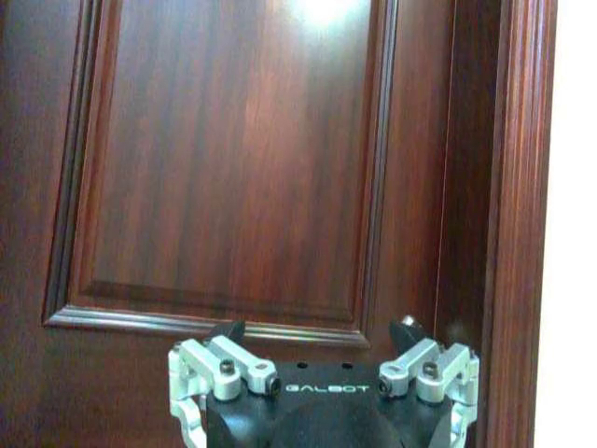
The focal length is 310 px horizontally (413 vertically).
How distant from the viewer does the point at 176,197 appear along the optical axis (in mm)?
418

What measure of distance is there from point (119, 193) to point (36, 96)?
0.428 feet

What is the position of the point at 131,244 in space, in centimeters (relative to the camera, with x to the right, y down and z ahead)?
(-22.9, 1.6, 40.2)

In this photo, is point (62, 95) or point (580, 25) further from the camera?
point (580, 25)

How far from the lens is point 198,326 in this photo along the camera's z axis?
1.376ft

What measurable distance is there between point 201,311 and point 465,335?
38.5cm

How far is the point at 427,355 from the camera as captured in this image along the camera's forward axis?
0.460 feet

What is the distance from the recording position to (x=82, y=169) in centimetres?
39.1

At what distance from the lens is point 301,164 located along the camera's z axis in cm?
46.2

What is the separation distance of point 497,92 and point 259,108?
347mm

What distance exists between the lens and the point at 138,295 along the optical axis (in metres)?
0.403

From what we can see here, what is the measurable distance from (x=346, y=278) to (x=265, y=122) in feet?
0.715

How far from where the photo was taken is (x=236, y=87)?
44.3 centimetres

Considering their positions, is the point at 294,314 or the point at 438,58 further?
the point at 438,58

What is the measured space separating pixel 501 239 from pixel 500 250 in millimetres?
12

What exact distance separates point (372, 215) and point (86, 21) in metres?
0.451

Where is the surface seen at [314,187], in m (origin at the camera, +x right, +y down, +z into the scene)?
(0.019, -0.047, 0.466)

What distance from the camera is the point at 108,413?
38.9 centimetres

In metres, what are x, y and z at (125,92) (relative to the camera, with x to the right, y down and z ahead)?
(-0.240, -0.137, 0.407)

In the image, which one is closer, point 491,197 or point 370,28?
point 491,197

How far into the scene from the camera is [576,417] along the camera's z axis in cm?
45.5
